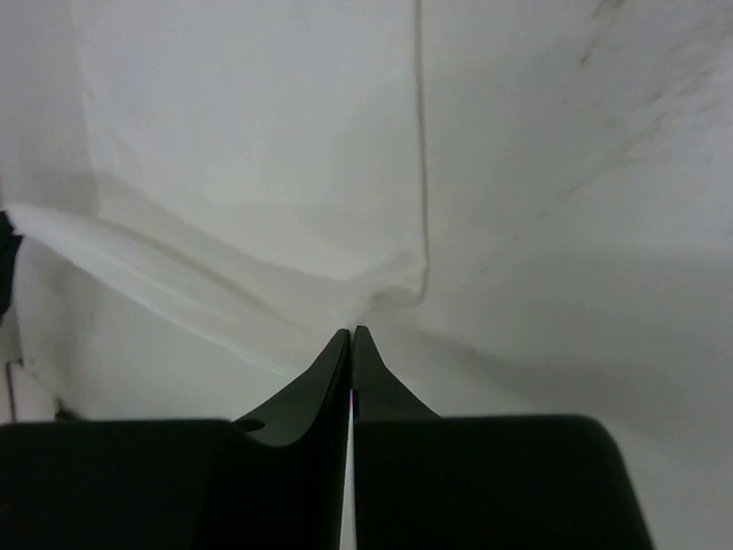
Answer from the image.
how far past the spot at (542, 456) is the spot at (246, 151), depth-wise
I need it in cm. A rough figure will do. -> 21 cm.
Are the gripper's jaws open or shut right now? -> The gripper is closed, with its two fingertips together.
In the actual world, the fabric near (286, 206) is how far from the spot at (246, 151)? I need it in cm. A rough figure will do. -> 4 cm.
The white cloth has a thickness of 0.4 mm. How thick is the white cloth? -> 0.4 mm.
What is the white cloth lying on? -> It's lying on a pale, whitish surface with some grey marbling.
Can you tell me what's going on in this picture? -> A dark two-fingered gripper reaches in from the bottom of the view toward the corner of a white cloth. The cloth lies on a pale surface with grey marbling, and one edge of it looks folded or lifted. A few dark things are partly visible at the left edge.
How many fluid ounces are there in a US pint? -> There are 16 US fluid ounces in a US pint.
How far off is the spot at (486, 448) from whoever took this picture? I need it in cm. A rough figure will do. -> 3 cm.
